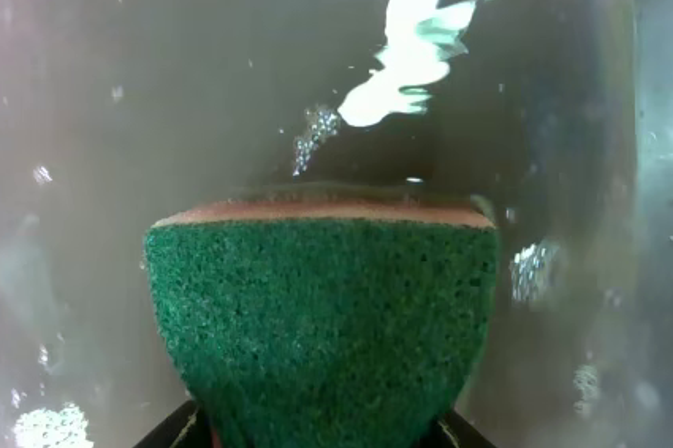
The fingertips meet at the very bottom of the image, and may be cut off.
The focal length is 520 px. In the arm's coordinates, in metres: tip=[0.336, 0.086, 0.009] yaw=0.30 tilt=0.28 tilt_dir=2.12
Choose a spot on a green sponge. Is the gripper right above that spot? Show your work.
Green sponge: at (323, 312)
Going straight down, the gripper lands at: (312, 428)
Error right in the picture ≈ 0.002 m
Error up in the picture ≈ 0.027 m
Picture right, in the arm's axes = (cos(yaw), sin(yaw)) = (cos(0.30), sin(0.30)) = (0.955, 0.296)
Picture up, in the arm's axes = (-sin(yaw), cos(yaw)) = (-0.296, 0.955)
Move = error right * picture right + error up * picture up = 0.002 * (0.955, 0.296) + 0.027 * (-0.296, 0.955) = (-0.006, 0.026) m
Target = tip + move = (0.336, 0.086) + (-0.006, 0.026) = (0.330, 0.112) m
Distance to move = sqrt((-0.006)^2 + 0.026^2) = 0.027 m
Lined up (within 0.02 m)? 0.027 >= 0.02, so no
